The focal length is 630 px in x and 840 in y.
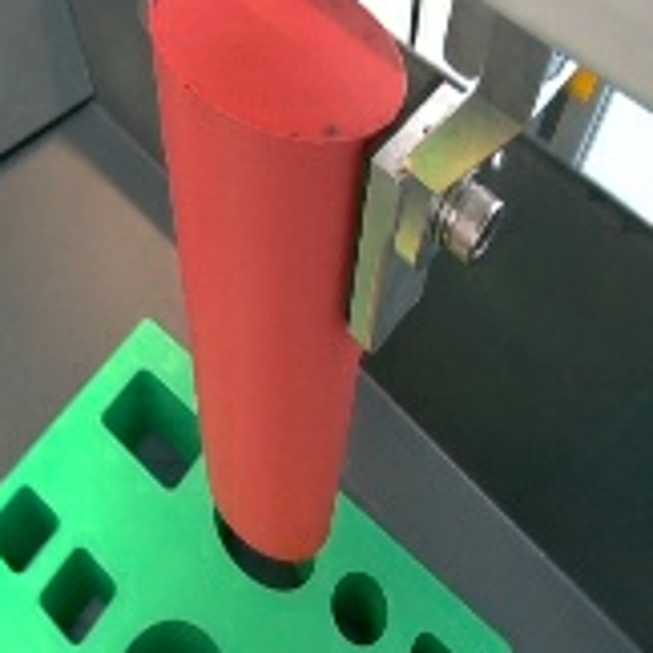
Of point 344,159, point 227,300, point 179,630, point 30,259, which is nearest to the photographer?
point 344,159

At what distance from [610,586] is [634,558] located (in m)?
0.02

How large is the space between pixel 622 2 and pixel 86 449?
29.9 cm

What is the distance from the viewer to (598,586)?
1.203 ft

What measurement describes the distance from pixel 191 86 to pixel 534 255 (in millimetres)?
261

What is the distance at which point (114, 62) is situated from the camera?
48.0 cm

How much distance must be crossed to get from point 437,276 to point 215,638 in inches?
7.69

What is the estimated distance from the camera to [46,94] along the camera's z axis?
19.16 inches

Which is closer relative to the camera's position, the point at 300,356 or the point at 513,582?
the point at 300,356

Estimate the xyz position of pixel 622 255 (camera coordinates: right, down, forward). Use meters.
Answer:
(0.138, -0.025, 0.311)

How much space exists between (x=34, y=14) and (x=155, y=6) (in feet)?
1.43

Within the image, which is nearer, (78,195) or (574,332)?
(574,332)

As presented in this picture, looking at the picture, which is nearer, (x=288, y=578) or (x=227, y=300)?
(x=227, y=300)

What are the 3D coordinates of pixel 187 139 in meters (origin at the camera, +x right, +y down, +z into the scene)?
(-0.027, -0.027, 0.119)

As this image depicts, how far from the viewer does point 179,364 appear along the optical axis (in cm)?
34.6

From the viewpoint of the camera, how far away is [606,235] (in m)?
0.31

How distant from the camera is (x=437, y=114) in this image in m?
0.12

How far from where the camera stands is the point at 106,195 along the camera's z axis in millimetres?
466

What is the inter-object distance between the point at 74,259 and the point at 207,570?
222 mm

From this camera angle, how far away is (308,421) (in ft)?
0.55

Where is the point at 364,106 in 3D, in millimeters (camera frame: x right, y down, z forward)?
(7, -30, 118)

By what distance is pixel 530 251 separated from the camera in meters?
0.34

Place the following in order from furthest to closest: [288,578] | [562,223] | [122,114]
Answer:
[122,114] → [288,578] → [562,223]
